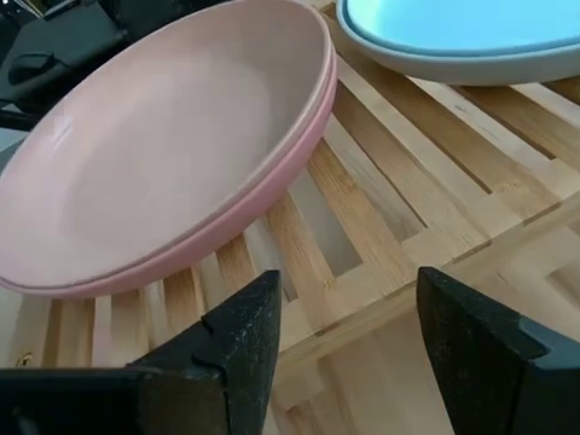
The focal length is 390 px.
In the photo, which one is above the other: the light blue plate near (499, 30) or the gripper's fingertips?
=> the light blue plate near (499, 30)
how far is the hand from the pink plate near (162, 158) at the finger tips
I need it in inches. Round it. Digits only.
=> 6
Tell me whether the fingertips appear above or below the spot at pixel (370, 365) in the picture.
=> above
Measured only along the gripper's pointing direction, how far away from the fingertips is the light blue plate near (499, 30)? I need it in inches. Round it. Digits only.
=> 4
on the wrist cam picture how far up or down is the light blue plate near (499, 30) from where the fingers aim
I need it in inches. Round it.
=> 3 up
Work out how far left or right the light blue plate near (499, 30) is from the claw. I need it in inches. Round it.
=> 3 to the right
